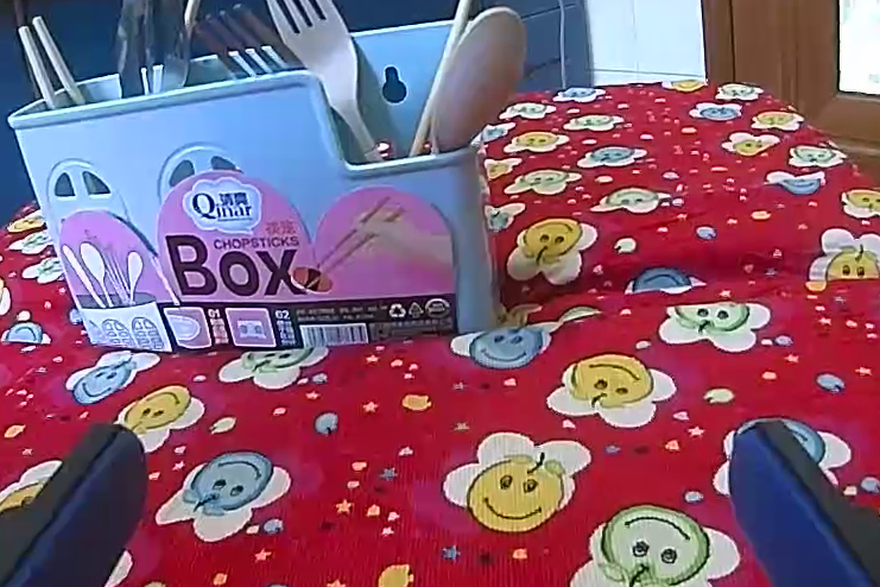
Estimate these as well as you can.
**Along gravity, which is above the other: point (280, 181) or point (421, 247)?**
The one that's higher is point (280, 181).

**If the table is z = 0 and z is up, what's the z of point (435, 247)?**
Point (435, 247) is 3.3 cm above the table.

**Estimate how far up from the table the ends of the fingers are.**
To bring its tips level with the table, the hand must descend 5.8 cm.

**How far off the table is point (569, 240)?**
Relative to the table, the height of point (569, 240) is 0.0 cm.

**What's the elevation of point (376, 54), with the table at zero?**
Point (376, 54) is 9.5 cm above the table.

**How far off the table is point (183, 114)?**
Relative to the table, the height of point (183, 114) is 9.6 cm.

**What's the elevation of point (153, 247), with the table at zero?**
Relative to the table, the height of point (153, 247) is 4.5 cm.

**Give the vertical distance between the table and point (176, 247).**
Relative to the table, the height of point (176, 247) is 4.5 cm.

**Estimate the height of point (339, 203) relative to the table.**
Point (339, 203) is 5.5 cm above the table.

